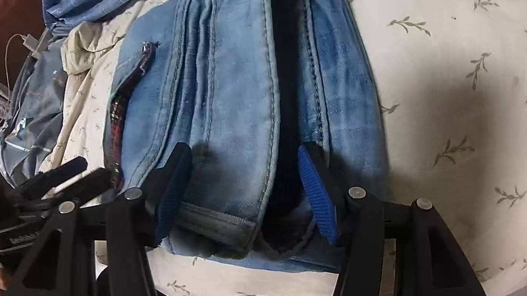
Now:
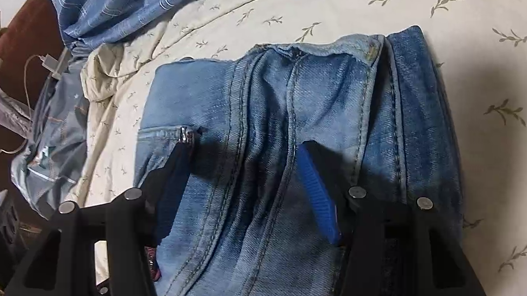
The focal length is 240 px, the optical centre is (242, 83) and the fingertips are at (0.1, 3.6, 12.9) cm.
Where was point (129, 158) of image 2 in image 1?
[103, 115]
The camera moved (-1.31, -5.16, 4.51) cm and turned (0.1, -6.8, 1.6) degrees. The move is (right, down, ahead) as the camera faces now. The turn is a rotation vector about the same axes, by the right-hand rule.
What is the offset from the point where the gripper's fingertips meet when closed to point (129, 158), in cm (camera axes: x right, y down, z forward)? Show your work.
In image 1: (103, 115)
Lens distortion: too large to triangulate
Depth by eye ≈ 30.2 cm
Right of the camera ≈ -16.1 cm
Down from the camera ≈ 10.7 cm
Offset = (right, down, depth) - fingertips = (-16.1, 10.7, 30.2) - (0.1, 3.6, 12.9) = (-16.2, 7.1, 17.3) cm
Would closing now pinch that exact spot? no
